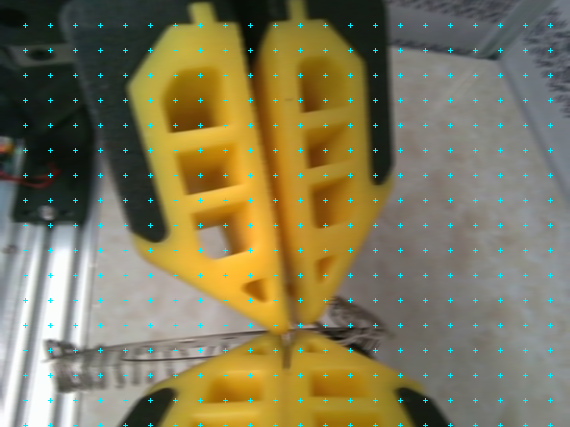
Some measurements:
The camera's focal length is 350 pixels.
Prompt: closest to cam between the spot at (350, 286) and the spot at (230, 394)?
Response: the spot at (230, 394)

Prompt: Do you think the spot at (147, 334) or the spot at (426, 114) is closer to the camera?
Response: the spot at (147, 334)

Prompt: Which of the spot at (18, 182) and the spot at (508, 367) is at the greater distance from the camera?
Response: the spot at (508, 367)

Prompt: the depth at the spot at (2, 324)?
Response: approximately 32.5 centimetres

